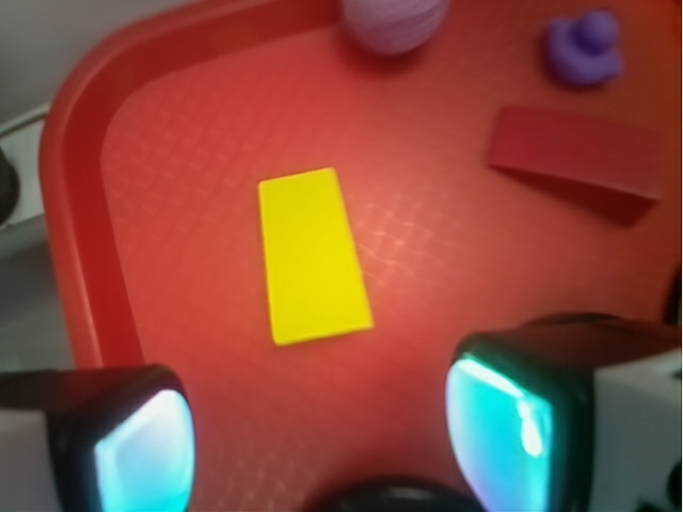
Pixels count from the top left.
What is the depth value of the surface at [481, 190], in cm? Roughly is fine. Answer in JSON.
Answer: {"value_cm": 13}
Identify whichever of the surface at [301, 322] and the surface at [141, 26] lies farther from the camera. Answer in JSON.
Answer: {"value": "surface at [141, 26]"}
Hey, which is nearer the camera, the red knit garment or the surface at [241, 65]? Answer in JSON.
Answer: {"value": null}
